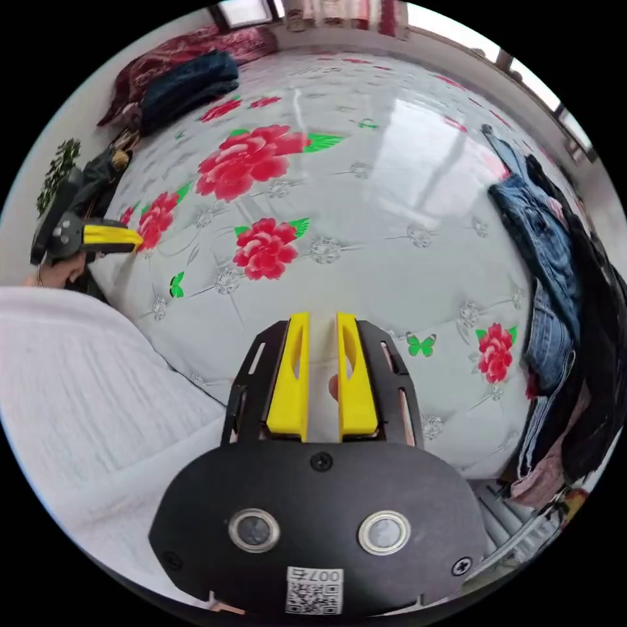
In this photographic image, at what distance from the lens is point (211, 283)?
0.176 meters

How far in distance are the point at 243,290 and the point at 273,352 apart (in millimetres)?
108

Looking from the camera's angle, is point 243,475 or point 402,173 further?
point 402,173

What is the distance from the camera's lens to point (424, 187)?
0.187 meters

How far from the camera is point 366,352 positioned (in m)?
0.086

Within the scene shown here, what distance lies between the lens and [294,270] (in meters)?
0.175

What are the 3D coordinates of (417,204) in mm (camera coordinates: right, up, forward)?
(129, 148, 185)

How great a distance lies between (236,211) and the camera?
0.183 metres

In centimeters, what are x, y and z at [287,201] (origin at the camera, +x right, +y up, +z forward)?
(-3.1, 13.4, 18.1)

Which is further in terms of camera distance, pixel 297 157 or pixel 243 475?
pixel 297 157

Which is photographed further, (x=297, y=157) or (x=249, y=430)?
(x=297, y=157)

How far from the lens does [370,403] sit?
0.212 ft

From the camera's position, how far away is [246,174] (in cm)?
19.1

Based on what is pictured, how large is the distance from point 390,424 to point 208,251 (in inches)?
8.86

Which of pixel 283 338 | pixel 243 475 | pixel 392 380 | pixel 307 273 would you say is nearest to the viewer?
pixel 243 475

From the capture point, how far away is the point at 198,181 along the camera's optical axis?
0.652ft

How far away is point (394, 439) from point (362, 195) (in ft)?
0.762

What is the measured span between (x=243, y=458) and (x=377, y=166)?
12.29 inches

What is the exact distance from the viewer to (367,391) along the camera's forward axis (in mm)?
69

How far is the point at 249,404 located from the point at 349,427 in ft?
0.129

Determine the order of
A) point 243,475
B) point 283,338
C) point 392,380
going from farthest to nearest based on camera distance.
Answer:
point 283,338
point 392,380
point 243,475

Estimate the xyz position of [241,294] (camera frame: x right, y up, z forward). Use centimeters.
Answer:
(-7.3, 2.6, 17.4)

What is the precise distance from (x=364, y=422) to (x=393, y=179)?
10.72 inches
